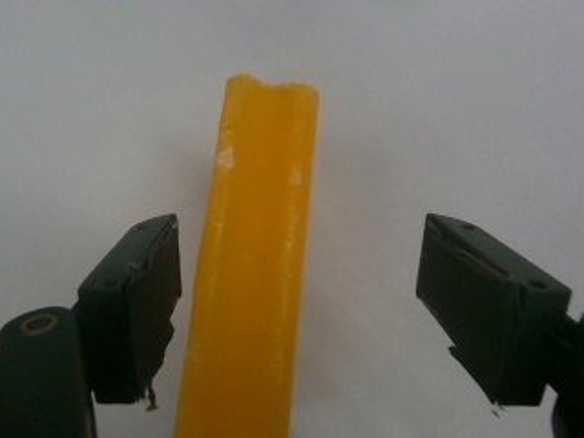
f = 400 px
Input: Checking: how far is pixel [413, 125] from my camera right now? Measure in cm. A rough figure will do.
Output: 19 cm
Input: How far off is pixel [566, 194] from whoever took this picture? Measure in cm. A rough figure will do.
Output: 19 cm
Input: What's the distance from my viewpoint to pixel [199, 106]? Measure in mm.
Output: 185 mm
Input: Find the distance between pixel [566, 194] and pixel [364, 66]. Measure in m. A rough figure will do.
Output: 0.11 m
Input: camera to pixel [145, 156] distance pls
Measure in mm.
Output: 178 mm
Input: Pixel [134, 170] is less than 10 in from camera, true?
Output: Yes
